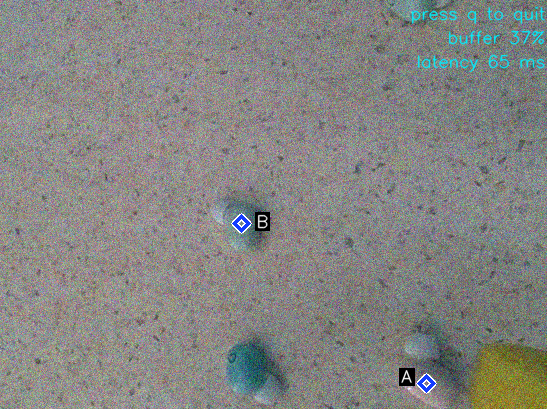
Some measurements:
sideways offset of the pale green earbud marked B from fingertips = Right by 1.3 centimetres.
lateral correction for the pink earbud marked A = Right.
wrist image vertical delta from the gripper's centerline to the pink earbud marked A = Down by 7.8 centimetres.
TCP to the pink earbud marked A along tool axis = 6.7 centimetres.
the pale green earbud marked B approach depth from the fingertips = 12.6 centimetres.
